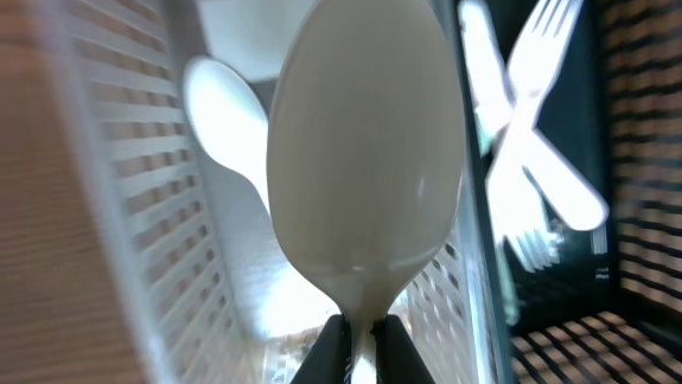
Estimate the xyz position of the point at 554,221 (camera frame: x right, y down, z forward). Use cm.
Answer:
(13.0, 1.8, 22.8)

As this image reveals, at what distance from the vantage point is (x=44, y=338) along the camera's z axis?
225mm

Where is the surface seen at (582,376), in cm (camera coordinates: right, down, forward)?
(13.1, 10.0, 19.9)

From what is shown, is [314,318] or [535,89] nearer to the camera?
[535,89]

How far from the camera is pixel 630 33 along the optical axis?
0.618ft

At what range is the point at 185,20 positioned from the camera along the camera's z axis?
0.667ft

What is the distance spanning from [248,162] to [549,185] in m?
0.176

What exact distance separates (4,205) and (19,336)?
0.075m

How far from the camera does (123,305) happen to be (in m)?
0.226

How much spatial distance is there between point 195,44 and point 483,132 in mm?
161

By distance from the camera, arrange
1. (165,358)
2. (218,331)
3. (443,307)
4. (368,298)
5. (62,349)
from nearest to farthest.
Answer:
(368,298) < (165,358) < (443,307) < (218,331) < (62,349)

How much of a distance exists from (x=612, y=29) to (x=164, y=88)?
232 mm

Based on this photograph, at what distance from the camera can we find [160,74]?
19.2 centimetres

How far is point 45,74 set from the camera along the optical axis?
202 mm

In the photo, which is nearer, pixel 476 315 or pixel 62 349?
pixel 476 315

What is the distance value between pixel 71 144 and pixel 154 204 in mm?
87

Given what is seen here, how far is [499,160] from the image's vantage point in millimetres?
215

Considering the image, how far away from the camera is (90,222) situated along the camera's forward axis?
0.709 feet

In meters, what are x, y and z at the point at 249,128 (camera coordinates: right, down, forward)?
(-0.050, -0.035, 0.214)

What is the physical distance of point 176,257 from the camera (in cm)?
17.0

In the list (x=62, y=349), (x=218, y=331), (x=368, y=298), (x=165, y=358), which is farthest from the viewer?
(x=62, y=349)

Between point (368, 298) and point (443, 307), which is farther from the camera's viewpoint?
point (443, 307)
